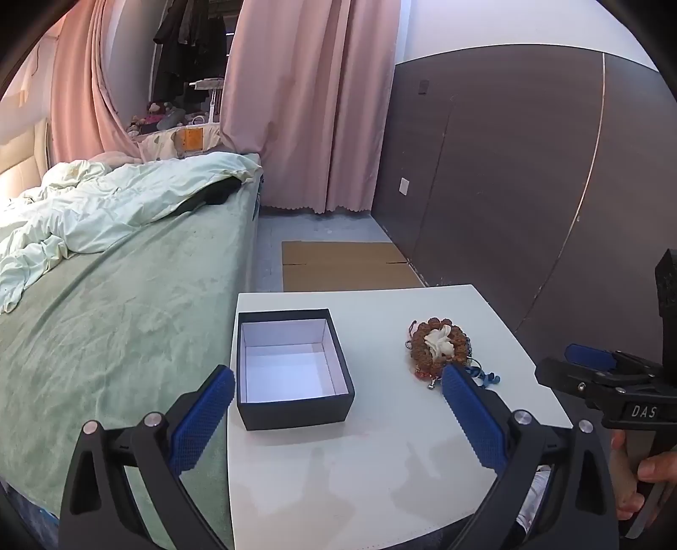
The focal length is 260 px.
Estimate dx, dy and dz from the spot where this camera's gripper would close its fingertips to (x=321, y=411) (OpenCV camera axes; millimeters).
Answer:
(-16, 78, 93)

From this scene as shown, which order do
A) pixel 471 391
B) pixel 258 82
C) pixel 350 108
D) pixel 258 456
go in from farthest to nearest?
pixel 350 108 → pixel 258 82 → pixel 258 456 → pixel 471 391

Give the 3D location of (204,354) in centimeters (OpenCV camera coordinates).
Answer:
(-17.3, 8.4, 29.6)

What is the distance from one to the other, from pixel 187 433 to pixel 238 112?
1.592m

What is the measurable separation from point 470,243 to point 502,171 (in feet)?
1.079

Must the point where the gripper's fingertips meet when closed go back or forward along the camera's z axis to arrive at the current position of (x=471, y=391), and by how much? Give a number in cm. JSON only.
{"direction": "back", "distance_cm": 5.2}

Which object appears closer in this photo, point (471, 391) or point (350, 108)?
point (471, 391)

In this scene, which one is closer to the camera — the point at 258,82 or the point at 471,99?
the point at 471,99

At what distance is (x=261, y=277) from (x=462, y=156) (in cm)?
105.8

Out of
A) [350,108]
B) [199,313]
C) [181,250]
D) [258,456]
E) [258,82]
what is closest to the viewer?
[258,456]

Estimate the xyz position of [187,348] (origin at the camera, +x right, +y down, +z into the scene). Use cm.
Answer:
(-20.0, 7.8, 29.6)

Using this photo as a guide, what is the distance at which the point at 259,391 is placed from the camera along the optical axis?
26.4 cm

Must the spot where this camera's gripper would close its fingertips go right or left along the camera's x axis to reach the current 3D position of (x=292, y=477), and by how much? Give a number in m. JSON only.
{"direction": "left", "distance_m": 0.043}

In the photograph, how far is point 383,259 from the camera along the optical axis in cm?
144.1

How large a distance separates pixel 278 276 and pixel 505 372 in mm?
1051

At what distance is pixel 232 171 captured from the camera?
0.744 meters

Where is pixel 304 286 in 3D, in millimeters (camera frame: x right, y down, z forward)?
(-157, -16, 1174)

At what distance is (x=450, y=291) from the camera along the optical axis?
468 millimetres

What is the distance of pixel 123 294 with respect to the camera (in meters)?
0.345

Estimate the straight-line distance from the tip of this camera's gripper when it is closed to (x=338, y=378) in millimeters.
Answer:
143

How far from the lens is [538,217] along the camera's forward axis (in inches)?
23.81

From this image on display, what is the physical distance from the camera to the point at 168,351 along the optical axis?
11.20 inches

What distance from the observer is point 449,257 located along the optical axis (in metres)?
1.081

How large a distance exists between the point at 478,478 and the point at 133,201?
3.118 ft

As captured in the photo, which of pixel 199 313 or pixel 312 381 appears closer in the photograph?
pixel 312 381

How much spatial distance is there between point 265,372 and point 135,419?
17.6 cm

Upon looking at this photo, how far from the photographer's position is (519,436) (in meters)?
0.051
